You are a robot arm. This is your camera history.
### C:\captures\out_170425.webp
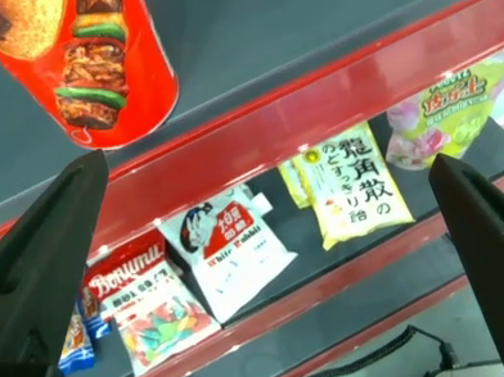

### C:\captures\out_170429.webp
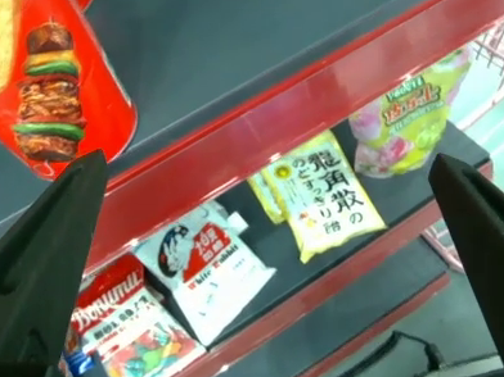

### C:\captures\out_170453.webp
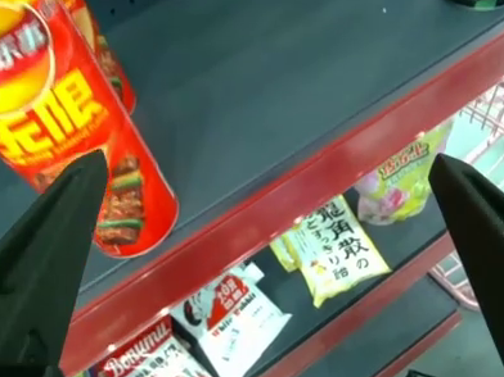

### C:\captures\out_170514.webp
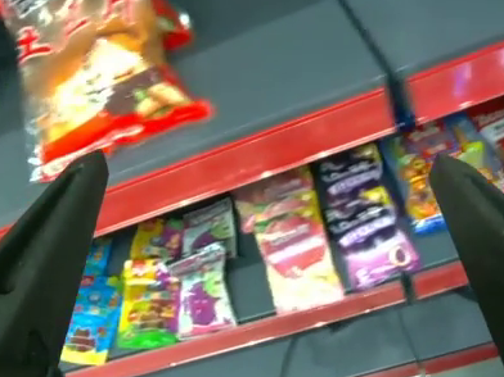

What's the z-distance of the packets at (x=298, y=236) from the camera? approx. 69.0 centimeters
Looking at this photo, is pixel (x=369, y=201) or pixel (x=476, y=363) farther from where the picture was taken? pixel (x=476, y=363)
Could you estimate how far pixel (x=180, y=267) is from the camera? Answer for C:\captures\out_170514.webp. approx. 72.5 centimeters
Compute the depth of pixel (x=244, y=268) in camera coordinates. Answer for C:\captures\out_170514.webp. approx. 72.6 centimeters
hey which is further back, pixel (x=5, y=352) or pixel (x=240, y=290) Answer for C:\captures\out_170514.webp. pixel (x=240, y=290)
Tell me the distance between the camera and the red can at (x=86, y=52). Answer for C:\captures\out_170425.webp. approx. 15.8 centimeters
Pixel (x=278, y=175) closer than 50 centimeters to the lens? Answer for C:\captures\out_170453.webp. yes
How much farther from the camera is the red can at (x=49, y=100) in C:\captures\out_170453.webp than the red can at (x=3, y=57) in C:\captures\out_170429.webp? 3.3 centimeters
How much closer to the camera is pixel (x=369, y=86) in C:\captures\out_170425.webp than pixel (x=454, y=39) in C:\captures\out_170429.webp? 3.6 centimeters
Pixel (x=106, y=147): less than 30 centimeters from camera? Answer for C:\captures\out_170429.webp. yes
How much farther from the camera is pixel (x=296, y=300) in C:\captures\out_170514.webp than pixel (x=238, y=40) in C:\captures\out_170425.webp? 43.8 centimeters
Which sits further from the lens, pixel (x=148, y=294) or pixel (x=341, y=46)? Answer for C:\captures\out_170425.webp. pixel (x=148, y=294)
